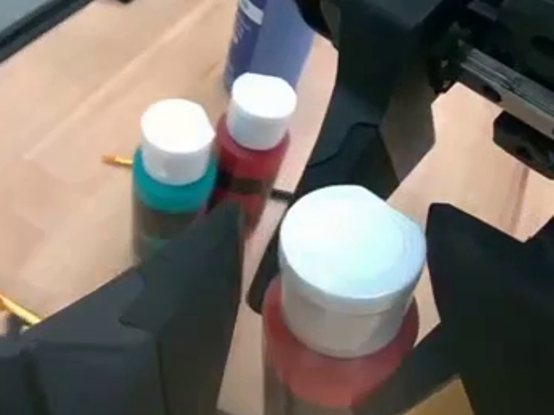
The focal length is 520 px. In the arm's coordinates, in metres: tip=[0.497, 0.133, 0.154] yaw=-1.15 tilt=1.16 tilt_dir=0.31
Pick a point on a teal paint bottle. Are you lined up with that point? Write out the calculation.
Teal paint bottle: at (174, 160)
Spot straight below the gripper: (346, 259)
Offset right in the picture ≈ -0.043 m
Offset up in the picture ≈ 0.074 m
Picture right, in the arm's axes = (cos(yaw), sin(yaw)) = (cos(-1.15), sin(-1.15)) = (0.408, -0.913)
Picture up, in the arm's axes = (-sin(yaw), cos(yaw)) = (0.913, 0.408)
Move = offset right × picture right + offset up × picture up = -0.043 × (0.408, -0.913) + 0.074 × (0.913, 0.408) = (0.050, 0.069) m
New position = tip + move = (0.497, 0.133) + (0.050, 0.069) = (0.547, 0.202) m
Length of the move = √(0.050² + 0.069²) = 0.085 m
Lined up (within 0.02 m)? 0.085 ≥ 0.02, so no
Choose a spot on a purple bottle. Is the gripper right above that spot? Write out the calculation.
Purple bottle: at (273, 35)
Spot straight below the gripper: (346, 259)
Offset right in the picture ≈ -0.007 m
Offset up in the picture ≈ 0.200 m
Picture right, in the arm's axes = (cos(yaw), sin(yaw)) = (cos(-1.15), sin(-1.15)) = (0.408, -0.913)
Picture up, in the arm's axes = (-sin(yaw), cos(yaw)) = (0.913, 0.408)
Move = offset right × picture right + offset up × picture up = -0.007 × (0.408, -0.913) + 0.200 × (0.913, 0.408) = (0.180, 0.088) m
New position = tip + move = (0.497, 0.133) + (0.180, 0.088) = (0.677, 0.221) m
Length of the move = √(0.180² + 0.088²) = 0.200 m
Lined up (within 0.02 m)? 0.200 ≥ 0.02, so no
